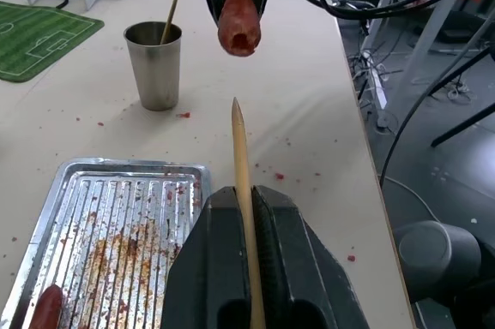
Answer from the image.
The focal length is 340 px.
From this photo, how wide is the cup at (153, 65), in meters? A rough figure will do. 0.05 meters.
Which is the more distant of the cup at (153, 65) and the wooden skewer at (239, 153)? The cup.
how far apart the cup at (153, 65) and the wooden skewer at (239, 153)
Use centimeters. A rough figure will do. 26 centimeters.
